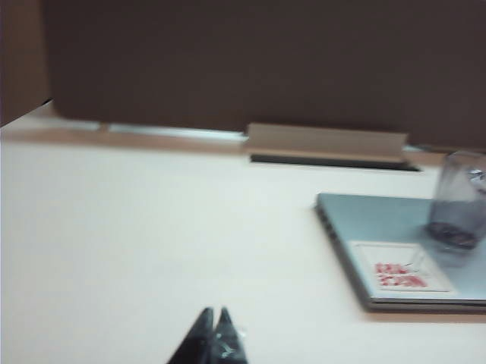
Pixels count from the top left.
In this picture, how far from the camera is the laptop at (380, 220)? [inches] Answer in JSON. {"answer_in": 18.9}
Sideways distance, fingertips to the cup at (457, 200)? [inches] Answer in JSON. Count left as positive. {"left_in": -10.2}
find the forward offset of the cup at (457, 200) from the fingertips along the approach axis
[inches] Answer in JSON. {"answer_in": 11.6}
How far to the side of the end effector does the laptop at (380, 220) lie? [inches] Answer in JSON. Positive means left. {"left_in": -7.4}
